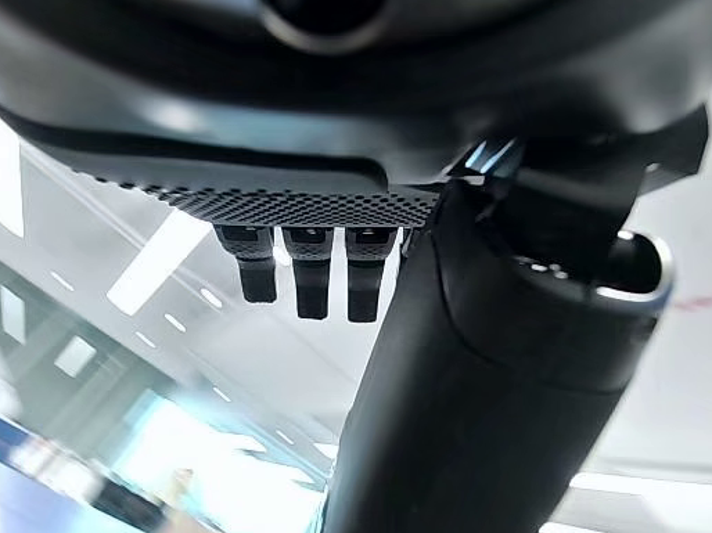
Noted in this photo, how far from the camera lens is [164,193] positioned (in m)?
0.07

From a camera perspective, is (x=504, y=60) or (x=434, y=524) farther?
(x=434, y=524)

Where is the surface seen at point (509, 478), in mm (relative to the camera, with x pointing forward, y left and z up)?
(60, -23, -31)

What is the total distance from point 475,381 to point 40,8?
63 mm

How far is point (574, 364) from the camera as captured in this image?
0.172 ft

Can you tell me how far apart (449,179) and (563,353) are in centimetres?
2.7

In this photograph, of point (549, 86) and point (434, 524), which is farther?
point (434, 524)

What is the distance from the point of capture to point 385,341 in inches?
2.76

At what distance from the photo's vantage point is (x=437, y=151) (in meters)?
0.05

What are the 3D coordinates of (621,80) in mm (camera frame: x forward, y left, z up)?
(45, -27, 19)

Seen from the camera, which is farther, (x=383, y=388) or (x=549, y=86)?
(x=383, y=388)

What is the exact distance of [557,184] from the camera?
2.02 inches

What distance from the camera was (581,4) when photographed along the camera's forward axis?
0.136 feet

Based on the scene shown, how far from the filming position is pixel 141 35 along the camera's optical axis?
0.04 meters

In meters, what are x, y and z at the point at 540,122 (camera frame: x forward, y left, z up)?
(0.049, -0.021, 0.016)

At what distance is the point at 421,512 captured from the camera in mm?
66

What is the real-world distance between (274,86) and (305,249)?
107 millimetres

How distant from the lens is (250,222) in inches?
3.99

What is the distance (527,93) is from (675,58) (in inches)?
0.55
